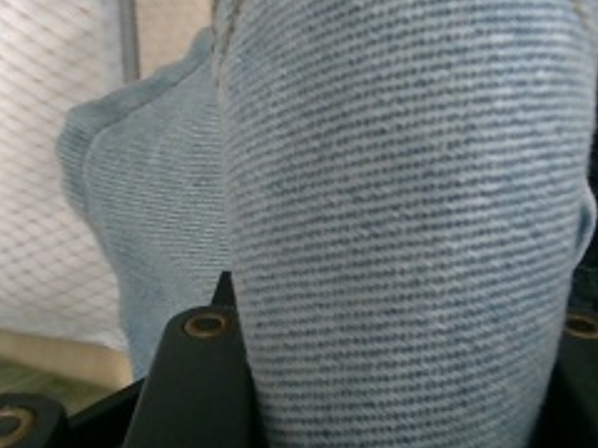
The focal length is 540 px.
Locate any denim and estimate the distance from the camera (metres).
(x=407, y=232), 0.06m
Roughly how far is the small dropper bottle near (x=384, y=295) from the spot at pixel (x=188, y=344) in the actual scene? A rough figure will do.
small dropper bottle not visible
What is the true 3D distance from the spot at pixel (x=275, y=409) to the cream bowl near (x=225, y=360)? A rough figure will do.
no cream bowl visible
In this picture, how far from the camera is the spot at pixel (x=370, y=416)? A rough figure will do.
0.06m
